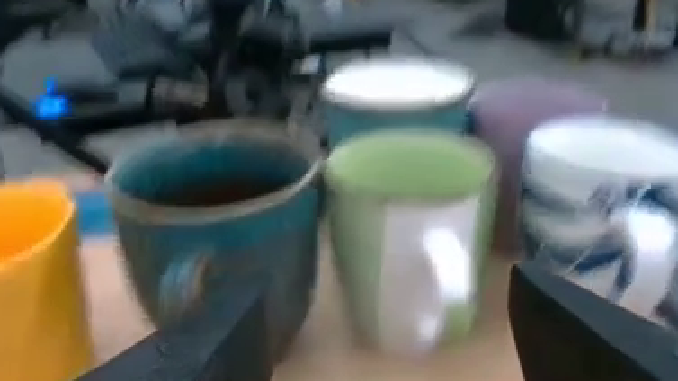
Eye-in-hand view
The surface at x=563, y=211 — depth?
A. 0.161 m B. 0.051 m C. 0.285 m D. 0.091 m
C. 0.285 m
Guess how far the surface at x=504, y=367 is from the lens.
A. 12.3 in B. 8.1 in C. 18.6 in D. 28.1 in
A. 12.3 in
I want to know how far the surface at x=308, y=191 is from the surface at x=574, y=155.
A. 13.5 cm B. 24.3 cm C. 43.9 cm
A. 13.5 cm
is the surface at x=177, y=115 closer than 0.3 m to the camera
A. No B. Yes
A. No
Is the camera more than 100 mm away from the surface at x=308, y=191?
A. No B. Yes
B. Yes
